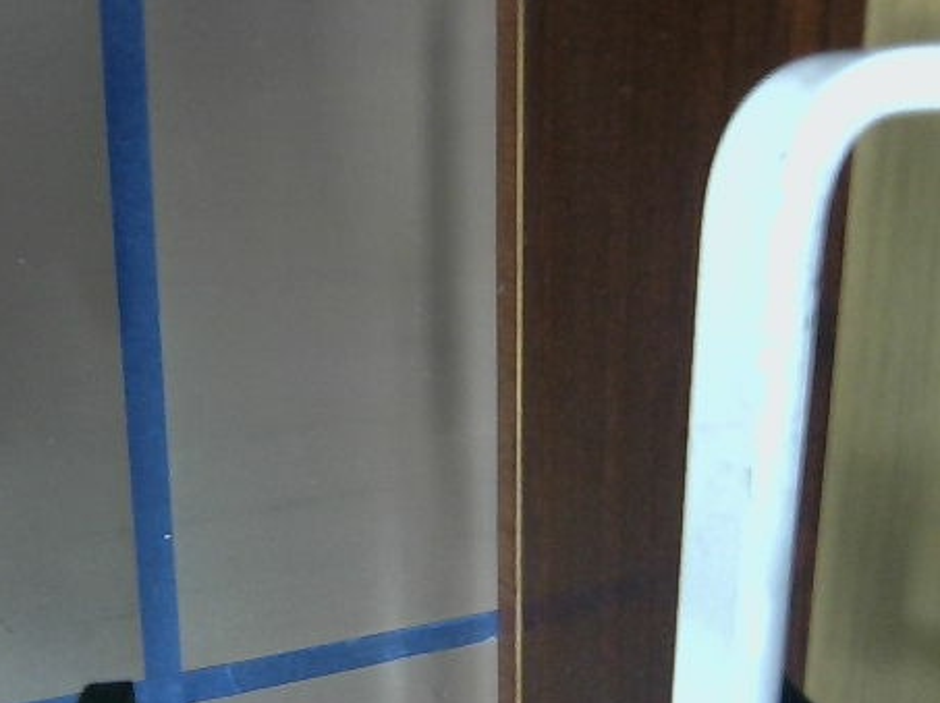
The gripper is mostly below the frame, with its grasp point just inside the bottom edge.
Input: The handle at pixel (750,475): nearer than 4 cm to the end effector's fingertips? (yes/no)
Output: no
